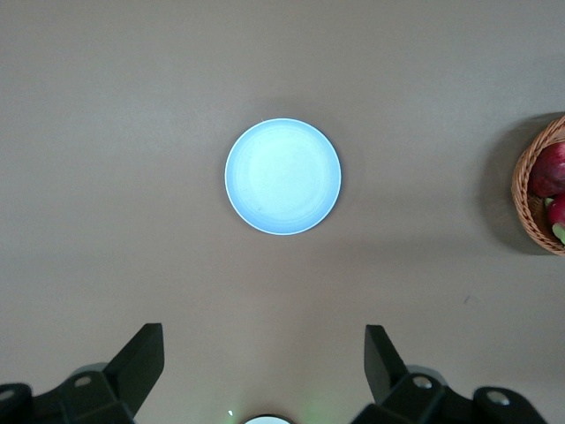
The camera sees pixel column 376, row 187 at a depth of 611 millimeters.
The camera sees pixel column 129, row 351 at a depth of 125 millimeters.
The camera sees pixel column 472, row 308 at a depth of 647 millimeters.
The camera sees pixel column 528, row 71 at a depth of 570 millimeters.
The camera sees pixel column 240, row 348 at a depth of 674 millimeters.
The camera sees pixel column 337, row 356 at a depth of 671 millimeters.
